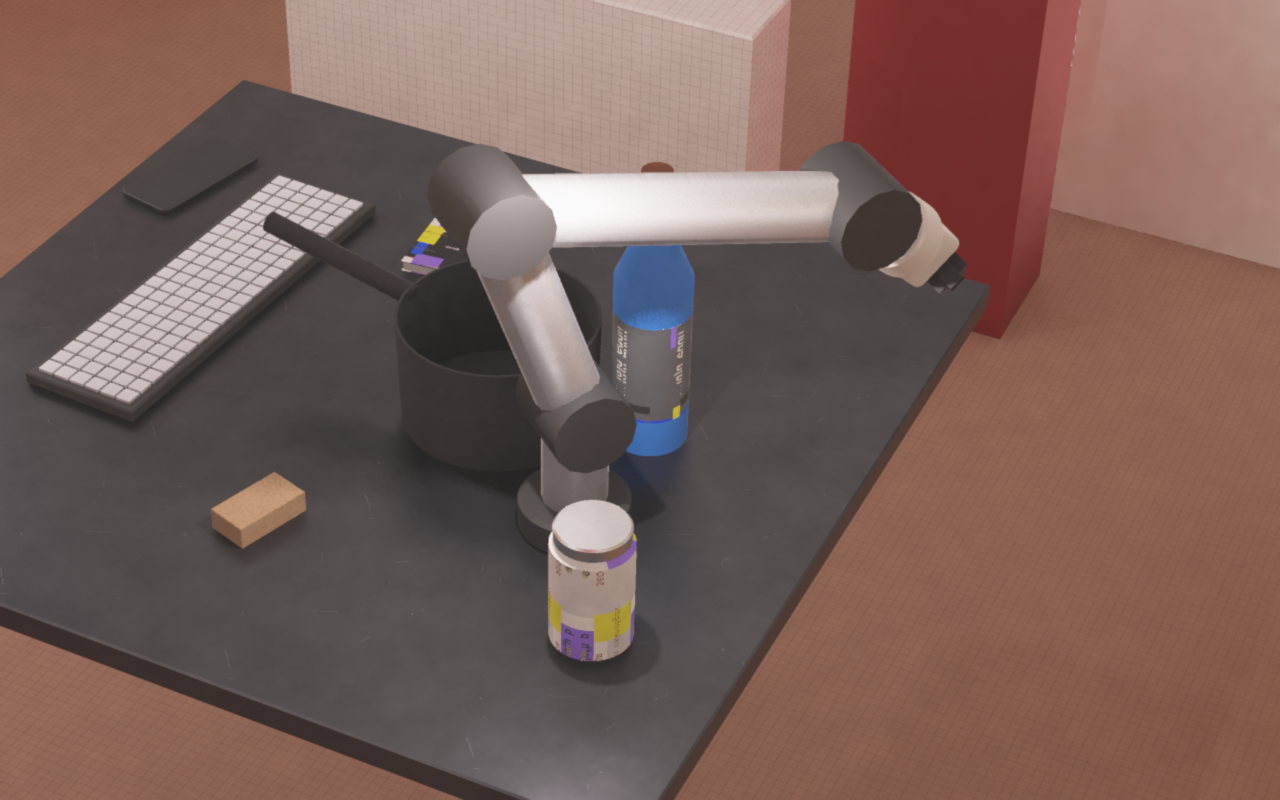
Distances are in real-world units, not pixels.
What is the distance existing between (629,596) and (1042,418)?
5.702ft

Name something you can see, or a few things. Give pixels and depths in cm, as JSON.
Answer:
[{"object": "jar", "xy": [592, 580], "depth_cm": 208.3}, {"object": "box", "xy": [258, 510], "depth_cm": 226.3}]

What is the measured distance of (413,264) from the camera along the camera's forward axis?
8.562 ft

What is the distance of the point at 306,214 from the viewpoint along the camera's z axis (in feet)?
8.767

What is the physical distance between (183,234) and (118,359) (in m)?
0.255

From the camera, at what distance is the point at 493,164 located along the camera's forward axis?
79.94 inches

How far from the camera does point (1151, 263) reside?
408.1cm

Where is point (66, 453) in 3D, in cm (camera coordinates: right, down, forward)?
(-55.1, 5.1, 236.0)

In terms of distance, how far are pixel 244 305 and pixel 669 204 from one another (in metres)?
0.649

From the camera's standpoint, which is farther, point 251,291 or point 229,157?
point 229,157

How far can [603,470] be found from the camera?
2.238 metres

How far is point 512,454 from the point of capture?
7.686 feet

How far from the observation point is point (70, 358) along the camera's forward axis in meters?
2.455

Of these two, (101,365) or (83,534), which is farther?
(101,365)

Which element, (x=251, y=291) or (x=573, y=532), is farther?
(x=251, y=291)

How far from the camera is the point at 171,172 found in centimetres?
274.9

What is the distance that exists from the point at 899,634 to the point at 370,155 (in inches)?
41.02

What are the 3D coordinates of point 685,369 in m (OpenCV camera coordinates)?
(0.043, -0.029, 2.338)
